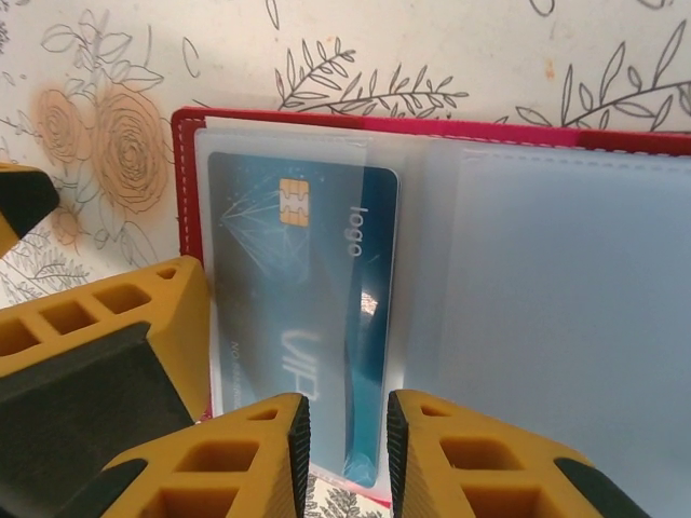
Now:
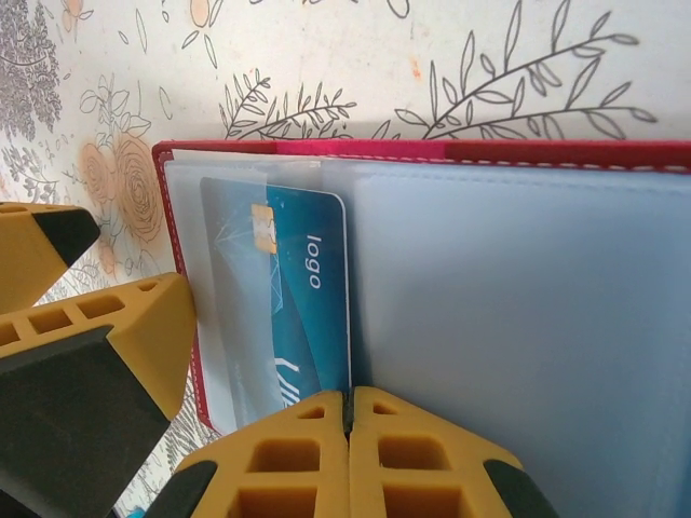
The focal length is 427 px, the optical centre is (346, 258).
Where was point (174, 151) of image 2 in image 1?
[208, 119]
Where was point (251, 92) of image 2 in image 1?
[325, 62]
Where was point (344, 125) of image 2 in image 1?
[449, 115]
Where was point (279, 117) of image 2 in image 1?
[361, 95]
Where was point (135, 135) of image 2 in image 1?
[135, 89]
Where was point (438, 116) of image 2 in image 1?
[567, 120]
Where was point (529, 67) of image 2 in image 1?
[680, 86]
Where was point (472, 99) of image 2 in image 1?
[610, 109]
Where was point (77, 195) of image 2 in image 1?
[22, 149]
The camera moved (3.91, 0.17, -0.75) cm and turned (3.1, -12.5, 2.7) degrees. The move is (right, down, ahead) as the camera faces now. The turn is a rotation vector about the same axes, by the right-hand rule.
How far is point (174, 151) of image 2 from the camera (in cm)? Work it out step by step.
Match in image 1: (208, 119)
Lens distortion: small
Without the rotation = (208, 119) rotated by (-3.1, 12.5, -2.7) degrees = (301, 154)
Shift in x = 301 - 174 = 127 px
Pixels from centre = 301 - 346 = -45 px
Depth = (focal length * move right - pixels from centre * move ahead) / shift = (427 * 3.91 - (-45) * (-0.75)) / 127 = (1669.57 - 33.75) / 127 = 1635.82 / 127 = 12.9 cm
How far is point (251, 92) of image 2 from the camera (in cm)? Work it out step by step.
Match in image 1: (325, 62)
Lens distortion: small
Without the rotation = (325, 62) rotated by (-3.1, 12.5, -2.7) degrees = (410, 86)
Shift in x = 410 - 251 = 159 px
Pixels from centre = 410 - 346 = 64 px
Depth = (focal length * move right - pixels from centre * move ahead) / shift = (427 * 3.91 - 64 * (-0.75)) / 159 = (1669.57 - (-48)) / 159 = 1717.57 / 159 = 10.8 cm
